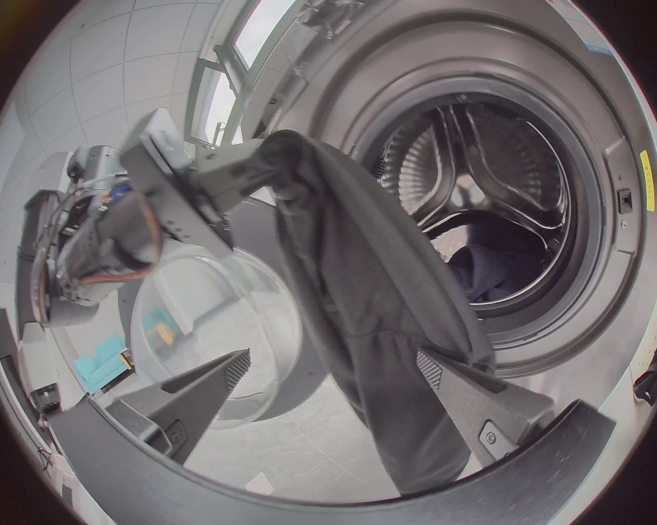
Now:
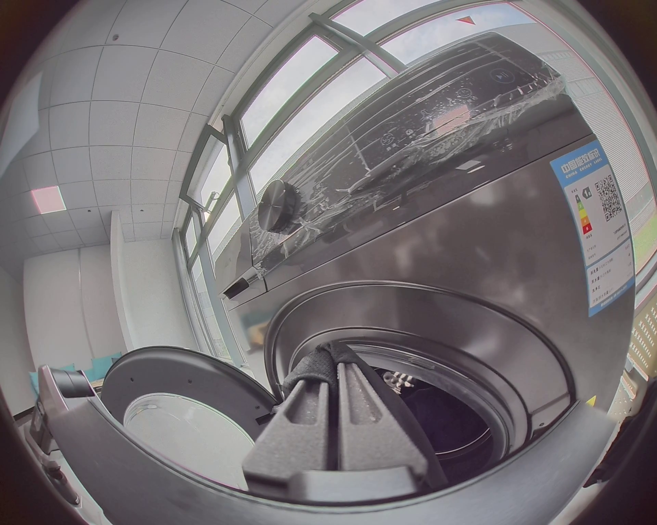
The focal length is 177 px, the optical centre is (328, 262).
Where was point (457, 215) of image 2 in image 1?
out of view
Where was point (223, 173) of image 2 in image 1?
[227, 101]
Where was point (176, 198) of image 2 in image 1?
[181, 143]
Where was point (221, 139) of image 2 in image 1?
[217, 68]
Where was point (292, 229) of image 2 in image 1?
[332, 13]
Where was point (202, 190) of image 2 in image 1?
[206, 127]
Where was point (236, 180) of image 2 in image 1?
[242, 101]
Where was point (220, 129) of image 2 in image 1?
[214, 59]
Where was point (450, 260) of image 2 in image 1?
out of view
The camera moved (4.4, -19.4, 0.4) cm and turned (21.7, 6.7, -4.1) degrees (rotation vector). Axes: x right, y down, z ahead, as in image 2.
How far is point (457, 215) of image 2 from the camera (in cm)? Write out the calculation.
Same point in image 1: out of view, so can't triangulate
Depth: about 9.7 cm
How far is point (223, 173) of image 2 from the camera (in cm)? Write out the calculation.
Same point in image 1: (227, 101)
Lens distortion: too large to triangulate
Depth: about 173.9 cm
